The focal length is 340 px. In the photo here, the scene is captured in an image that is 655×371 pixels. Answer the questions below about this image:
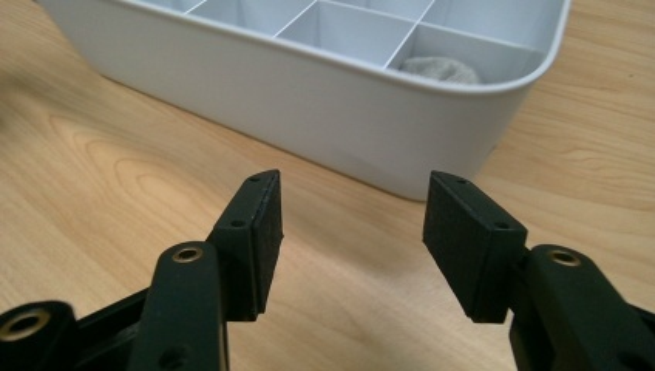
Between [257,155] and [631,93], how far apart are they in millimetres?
250

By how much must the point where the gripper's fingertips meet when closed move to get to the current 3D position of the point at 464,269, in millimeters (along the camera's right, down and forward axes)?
(24, 12, -32)

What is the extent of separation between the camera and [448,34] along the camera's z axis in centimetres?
17.3

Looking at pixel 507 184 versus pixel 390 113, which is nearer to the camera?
pixel 390 113

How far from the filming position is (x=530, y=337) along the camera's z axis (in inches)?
2.57

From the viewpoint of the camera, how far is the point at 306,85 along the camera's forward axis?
14.1 cm

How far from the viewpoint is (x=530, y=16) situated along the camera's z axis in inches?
8.44

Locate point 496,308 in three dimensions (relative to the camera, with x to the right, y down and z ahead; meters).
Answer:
(0.039, 0.028, 0.076)

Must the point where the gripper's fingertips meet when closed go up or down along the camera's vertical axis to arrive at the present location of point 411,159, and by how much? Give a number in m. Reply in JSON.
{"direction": "up", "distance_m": 0.020}

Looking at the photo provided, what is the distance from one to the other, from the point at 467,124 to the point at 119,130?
0.208 metres

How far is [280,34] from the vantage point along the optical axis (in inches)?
6.87

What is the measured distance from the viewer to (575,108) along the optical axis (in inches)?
8.48

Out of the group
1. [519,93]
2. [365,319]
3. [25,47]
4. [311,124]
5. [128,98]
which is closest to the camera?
[519,93]

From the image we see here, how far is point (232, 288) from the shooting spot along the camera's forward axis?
76 mm

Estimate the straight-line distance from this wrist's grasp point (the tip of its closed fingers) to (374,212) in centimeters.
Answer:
6.3

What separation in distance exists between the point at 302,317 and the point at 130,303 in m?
0.090

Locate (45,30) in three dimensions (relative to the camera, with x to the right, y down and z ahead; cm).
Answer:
(-24.9, -13.9, 29.5)

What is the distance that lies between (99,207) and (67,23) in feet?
0.417

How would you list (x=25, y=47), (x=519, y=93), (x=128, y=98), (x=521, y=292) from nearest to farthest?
(x=521, y=292) < (x=519, y=93) < (x=128, y=98) < (x=25, y=47)

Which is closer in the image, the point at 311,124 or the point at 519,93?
the point at 519,93

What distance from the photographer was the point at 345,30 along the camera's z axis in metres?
0.201

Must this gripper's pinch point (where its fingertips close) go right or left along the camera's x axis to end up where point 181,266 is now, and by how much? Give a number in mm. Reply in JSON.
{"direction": "left", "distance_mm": 37}

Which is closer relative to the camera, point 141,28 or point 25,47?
point 141,28

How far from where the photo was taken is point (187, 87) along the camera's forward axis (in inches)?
7.70

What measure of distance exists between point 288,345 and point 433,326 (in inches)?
2.39

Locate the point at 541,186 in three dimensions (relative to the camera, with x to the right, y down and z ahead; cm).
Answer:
(11.6, 0.0, 18.0)

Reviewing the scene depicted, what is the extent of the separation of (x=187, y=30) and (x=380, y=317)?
0.153 meters
